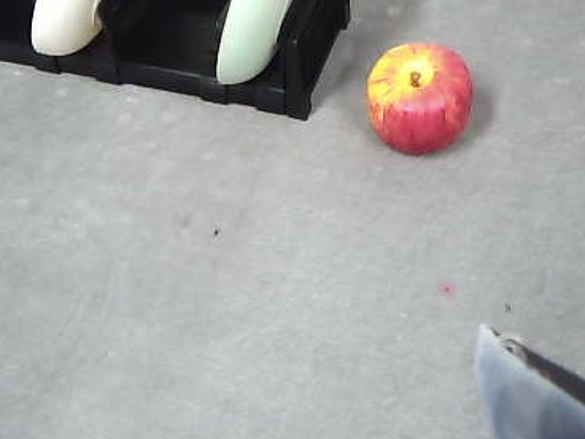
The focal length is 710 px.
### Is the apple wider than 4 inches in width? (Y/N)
N

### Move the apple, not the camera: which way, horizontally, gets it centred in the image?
left

